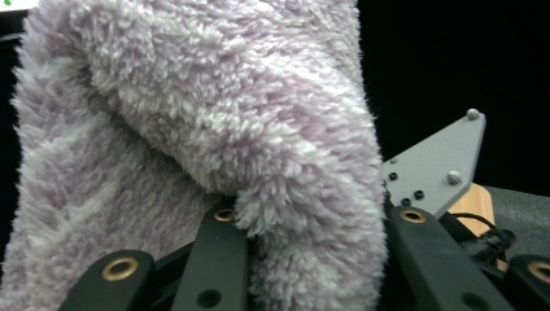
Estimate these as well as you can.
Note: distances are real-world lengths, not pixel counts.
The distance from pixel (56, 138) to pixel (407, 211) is 10.2 cm.
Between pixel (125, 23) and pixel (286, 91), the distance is 4.2 cm.
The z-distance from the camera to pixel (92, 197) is 8.8 cm.
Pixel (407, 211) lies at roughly 7.6 cm from the camera.
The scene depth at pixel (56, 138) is 8.2 cm.
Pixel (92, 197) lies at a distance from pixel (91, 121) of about 2.4 cm.
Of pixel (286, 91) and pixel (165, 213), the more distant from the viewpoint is pixel (165, 213).
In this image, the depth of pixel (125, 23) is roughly 6.7 cm.
